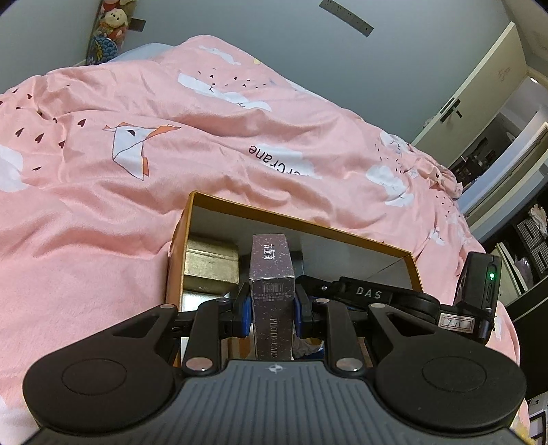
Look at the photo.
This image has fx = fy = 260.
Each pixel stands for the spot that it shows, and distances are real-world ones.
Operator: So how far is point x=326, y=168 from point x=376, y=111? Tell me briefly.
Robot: roughly 160.1 cm
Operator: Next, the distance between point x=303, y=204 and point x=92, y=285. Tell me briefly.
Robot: Best guess: 32.8 cm.
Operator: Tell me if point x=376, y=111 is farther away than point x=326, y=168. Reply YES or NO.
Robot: YES
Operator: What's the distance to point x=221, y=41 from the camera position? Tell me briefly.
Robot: Approximately 80.5 cm.
